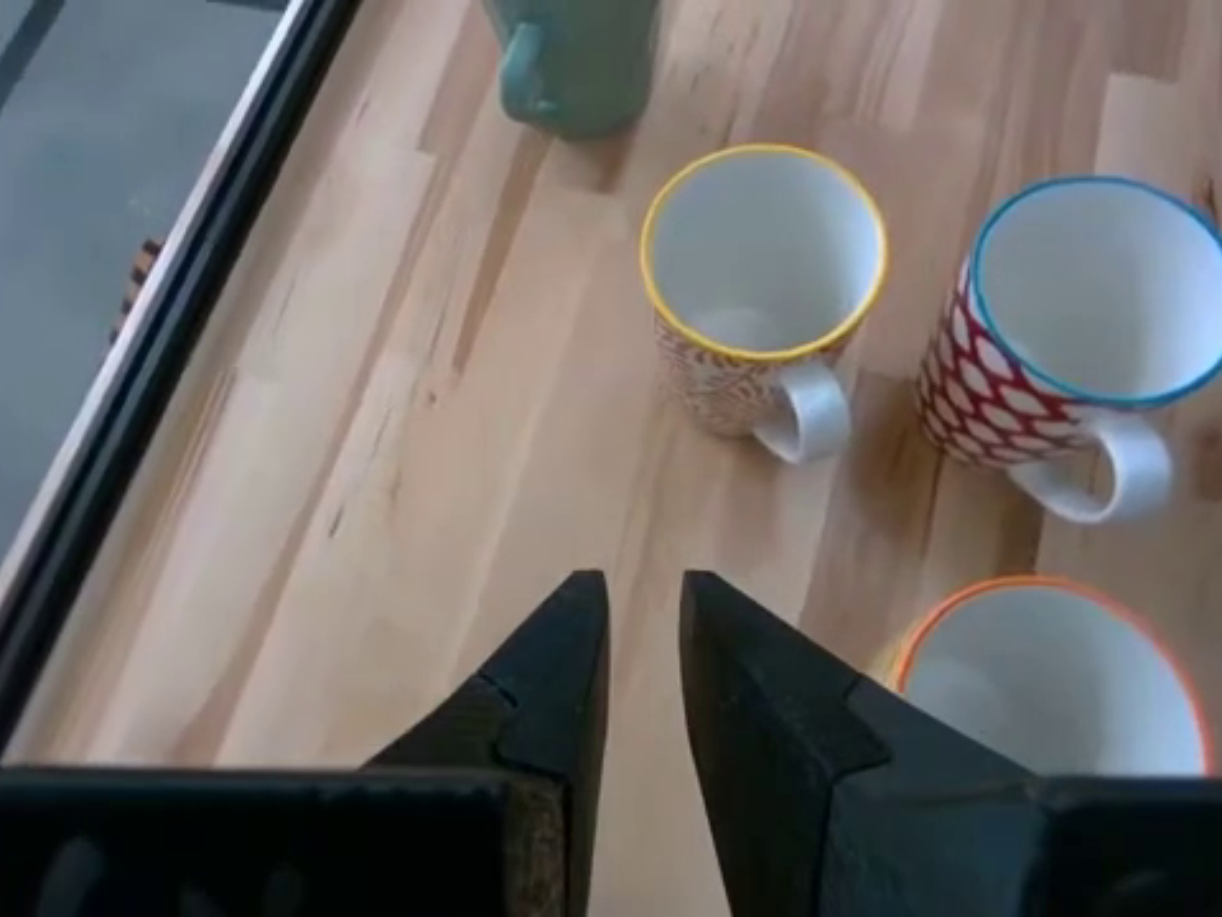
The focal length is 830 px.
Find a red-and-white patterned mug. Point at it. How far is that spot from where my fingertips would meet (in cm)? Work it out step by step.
Where the fingertips would meet: at (655, 610), depth: about 11.0 cm
Red-and-white patterned mug: at (1090, 327), depth: about 30.9 cm
Ahead = object depth - fingertip depth = 30.9 - 11.0 = 19.9 cm
Right of the fingertips: about 18.4 cm
Down from the fingertips: about -7.2 cm
Total distance = sqrt(ahead^2 + right^2 + down^2) = sqrt(19.9^2 + 18.4^2 + (-7.2)^2) = 28.0 cm
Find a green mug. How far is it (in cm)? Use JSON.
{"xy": [576, 64], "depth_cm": 37.5}
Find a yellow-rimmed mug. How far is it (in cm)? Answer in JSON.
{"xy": [762, 233], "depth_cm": 33.0}
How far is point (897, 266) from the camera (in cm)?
39.3
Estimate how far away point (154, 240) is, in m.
1.465
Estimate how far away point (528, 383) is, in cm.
39.2
